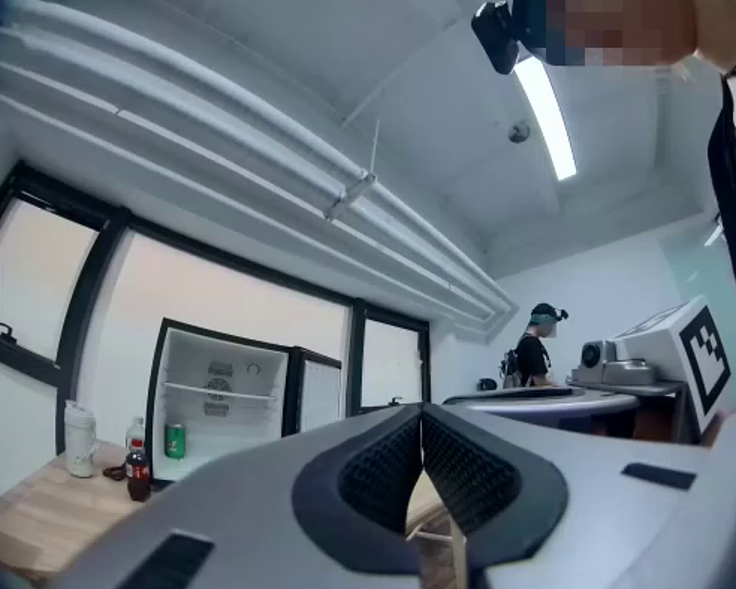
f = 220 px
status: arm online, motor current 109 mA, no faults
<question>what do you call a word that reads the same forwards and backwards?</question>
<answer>it's called a palindrome, like "level".</answer>
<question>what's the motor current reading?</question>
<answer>109 mA</answer>
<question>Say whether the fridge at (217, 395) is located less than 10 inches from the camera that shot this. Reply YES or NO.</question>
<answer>NO</answer>
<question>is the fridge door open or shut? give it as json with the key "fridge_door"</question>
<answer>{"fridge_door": "open"}</answer>
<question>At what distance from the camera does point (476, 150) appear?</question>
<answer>71.8 inches</answer>
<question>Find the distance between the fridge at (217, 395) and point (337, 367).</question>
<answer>19.6 inches</answer>
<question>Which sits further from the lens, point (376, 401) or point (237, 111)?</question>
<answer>point (376, 401)</answer>
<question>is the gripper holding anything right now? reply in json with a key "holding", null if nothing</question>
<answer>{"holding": null}</answer>
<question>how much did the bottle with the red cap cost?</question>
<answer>can't tell from the photo</answer>
